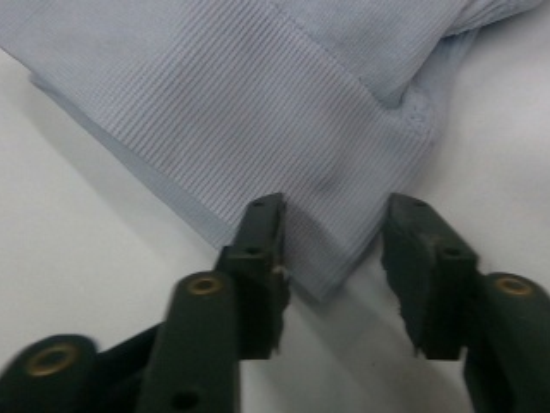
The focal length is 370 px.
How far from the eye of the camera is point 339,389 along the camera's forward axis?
0.101m

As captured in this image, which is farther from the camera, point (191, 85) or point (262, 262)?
point (191, 85)

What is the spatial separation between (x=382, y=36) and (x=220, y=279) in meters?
0.102

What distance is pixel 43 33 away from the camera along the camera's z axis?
0.118 metres

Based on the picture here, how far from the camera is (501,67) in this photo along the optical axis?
0.130 meters

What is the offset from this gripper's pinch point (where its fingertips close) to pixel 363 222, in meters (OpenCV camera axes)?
(0.007, -0.002, -0.015)

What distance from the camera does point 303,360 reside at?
0.346 feet

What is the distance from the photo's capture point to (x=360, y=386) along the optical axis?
100 millimetres

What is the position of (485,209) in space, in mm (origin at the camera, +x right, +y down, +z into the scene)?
(65, 1, 111)

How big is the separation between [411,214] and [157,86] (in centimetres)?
7.5

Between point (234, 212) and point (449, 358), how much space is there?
2.43 inches

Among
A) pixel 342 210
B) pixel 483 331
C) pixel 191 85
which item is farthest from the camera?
pixel 191 85

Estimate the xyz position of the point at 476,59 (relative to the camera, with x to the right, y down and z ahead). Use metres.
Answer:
(0.070, -0.051, 0.124)

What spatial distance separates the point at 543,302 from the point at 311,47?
100 millimetres

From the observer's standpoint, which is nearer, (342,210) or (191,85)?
(342,210)

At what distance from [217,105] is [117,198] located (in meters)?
0.052

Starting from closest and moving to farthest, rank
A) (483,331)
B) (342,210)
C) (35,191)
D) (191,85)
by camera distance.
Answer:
(483,331), (342,210), (191,85), (35,191)

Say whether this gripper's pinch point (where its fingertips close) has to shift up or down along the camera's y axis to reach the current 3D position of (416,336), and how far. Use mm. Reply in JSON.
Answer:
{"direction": "down", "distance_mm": 20}

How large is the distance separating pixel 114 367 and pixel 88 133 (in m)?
0.111

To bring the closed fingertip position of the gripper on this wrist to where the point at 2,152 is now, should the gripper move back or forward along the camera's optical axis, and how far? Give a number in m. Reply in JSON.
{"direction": "forward", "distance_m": 0.040}

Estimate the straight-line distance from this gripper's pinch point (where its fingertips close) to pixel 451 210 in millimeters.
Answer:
40

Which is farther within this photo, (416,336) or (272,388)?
(272,388)

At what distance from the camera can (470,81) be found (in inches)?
4.91

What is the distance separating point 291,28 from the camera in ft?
0.406

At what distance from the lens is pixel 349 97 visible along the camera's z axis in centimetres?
11.8

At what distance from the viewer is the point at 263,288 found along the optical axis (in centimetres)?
7.1

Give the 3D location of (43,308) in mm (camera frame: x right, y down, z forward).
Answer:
(-74, 33, 125)
